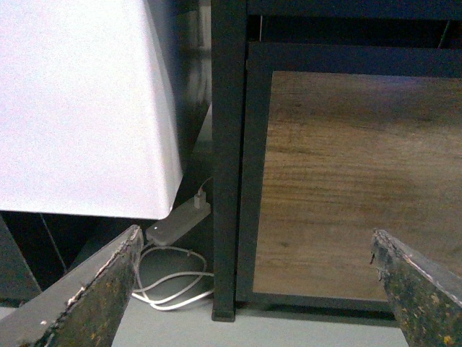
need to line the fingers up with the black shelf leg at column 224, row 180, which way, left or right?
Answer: Left.
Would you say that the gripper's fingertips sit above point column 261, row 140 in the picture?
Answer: No.
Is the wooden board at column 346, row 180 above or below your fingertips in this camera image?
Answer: The wooden board at column 346, row 180 appears above the fingertips in the camera image.
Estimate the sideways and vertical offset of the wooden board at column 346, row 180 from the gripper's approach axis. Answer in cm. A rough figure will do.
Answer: The sideways and vertical offset from the gripper's axis to the wooden board at column 346, row 180 is 15 cm to the right and 13 cm down.
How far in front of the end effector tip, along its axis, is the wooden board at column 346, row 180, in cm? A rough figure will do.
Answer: Something like 26 cm.
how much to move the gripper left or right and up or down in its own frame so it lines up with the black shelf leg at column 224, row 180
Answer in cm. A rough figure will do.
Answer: Shift 2 cm to the left and 13 cm down.
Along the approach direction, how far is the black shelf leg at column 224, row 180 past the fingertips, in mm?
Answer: 263 mm more.
